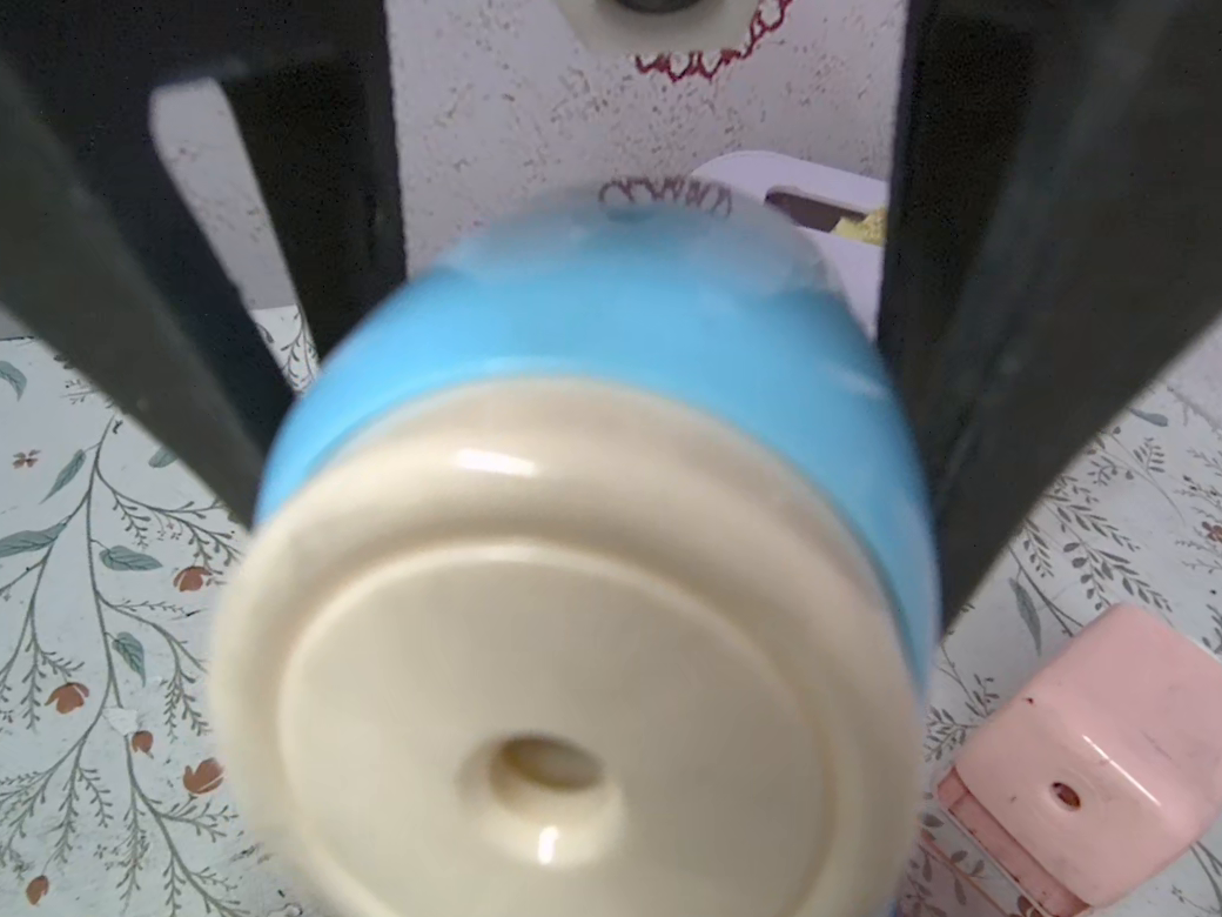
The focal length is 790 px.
[INFO] the pink sharpener at x=1100, y=769 tip-to-tip length (centimeters): 9
[INFO] measured depth of the pink sharpener at x=1100, y=769 (centimeters): 21
